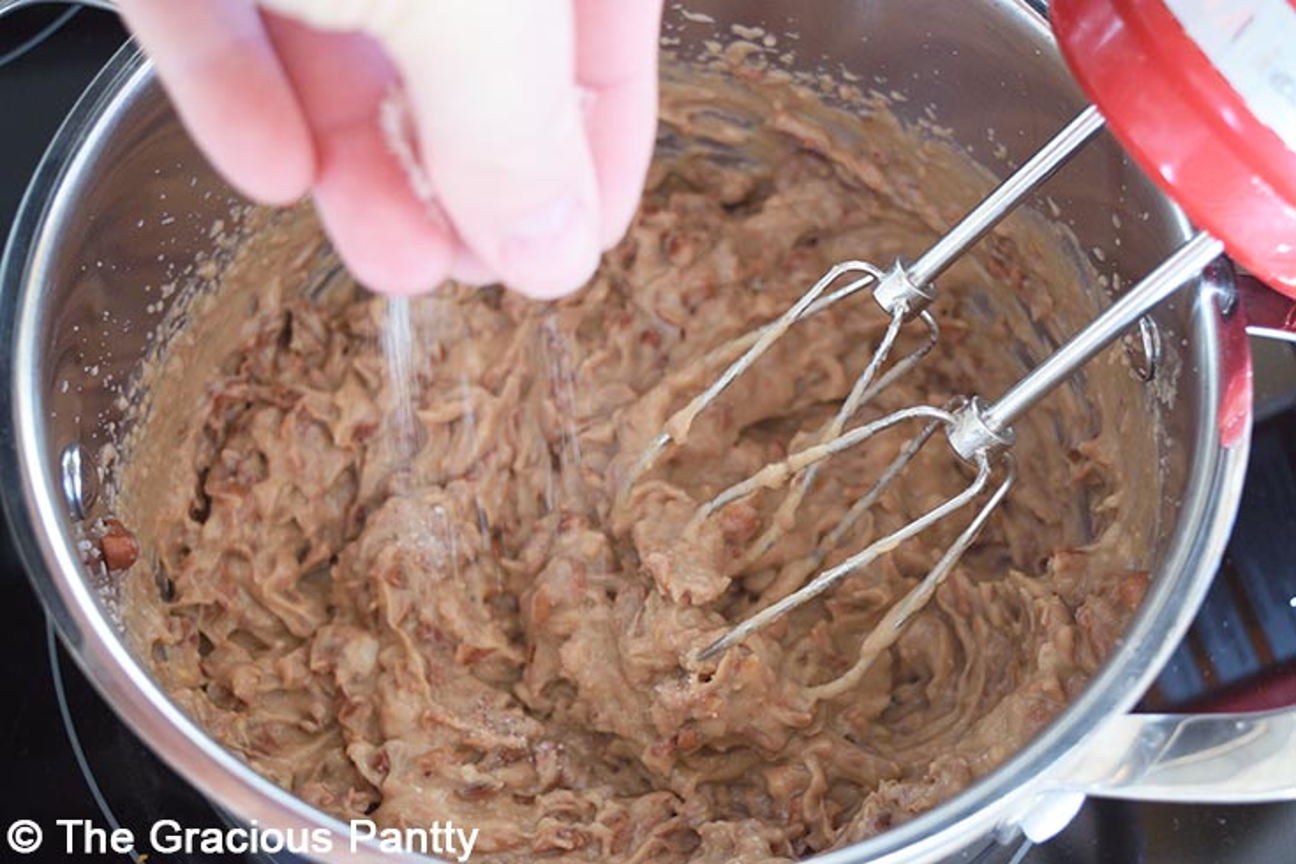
<question>Before I do anything, I need to know how wide the beater shaft at column 1081, row 346 is.</question>
<answer>0.2 inches</answer>
